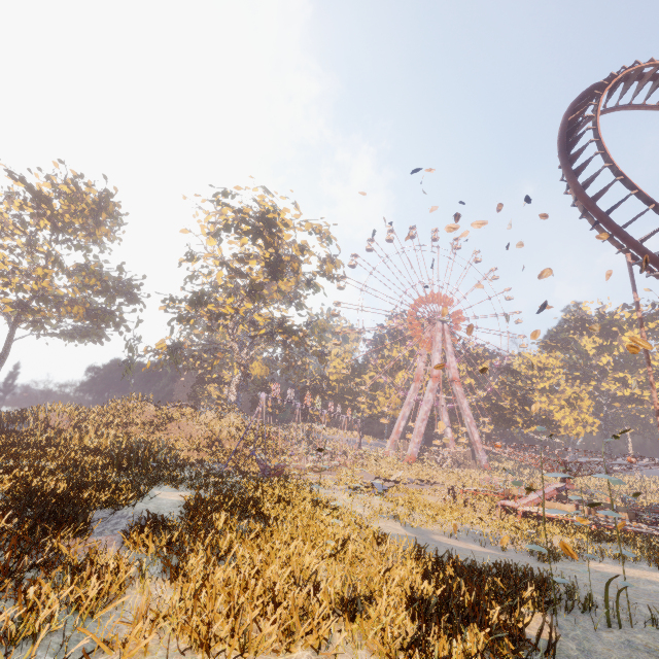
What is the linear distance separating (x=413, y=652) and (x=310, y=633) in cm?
132

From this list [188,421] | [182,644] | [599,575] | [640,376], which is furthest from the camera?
[640,376]

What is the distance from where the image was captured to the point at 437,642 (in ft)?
13.8

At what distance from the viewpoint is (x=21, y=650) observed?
11.8 ft

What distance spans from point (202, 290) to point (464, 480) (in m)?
33.8

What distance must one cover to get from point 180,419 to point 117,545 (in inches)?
1246

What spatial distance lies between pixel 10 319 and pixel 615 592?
197 ft

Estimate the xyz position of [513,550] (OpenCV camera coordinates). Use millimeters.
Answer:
(6489, 7798, 11633)

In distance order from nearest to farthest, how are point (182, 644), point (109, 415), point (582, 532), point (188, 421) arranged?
1. point (182, 644)
2. point (582, 532)
3. point (109, 415)
4. point (188, 421)

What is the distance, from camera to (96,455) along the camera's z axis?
54.4ft

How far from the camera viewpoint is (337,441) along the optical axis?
75.1 meters

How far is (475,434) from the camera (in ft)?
188

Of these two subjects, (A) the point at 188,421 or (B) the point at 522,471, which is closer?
(A) the point at 188,421

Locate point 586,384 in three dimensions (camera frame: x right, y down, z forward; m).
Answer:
(43.83, 9.40, 56.22)

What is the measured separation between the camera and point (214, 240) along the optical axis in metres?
36.6

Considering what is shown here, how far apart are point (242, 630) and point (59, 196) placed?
5313 cm

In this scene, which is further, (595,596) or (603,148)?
(603,148)

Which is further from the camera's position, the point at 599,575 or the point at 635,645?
the point at 599,575

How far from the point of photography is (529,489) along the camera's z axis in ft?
20.7

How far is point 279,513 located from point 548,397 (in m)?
58.3

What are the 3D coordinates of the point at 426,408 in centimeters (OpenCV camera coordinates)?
(1663, 1346, 5631)

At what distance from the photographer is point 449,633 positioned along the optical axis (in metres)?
4.68

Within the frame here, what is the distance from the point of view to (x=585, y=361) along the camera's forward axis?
60.5 meters
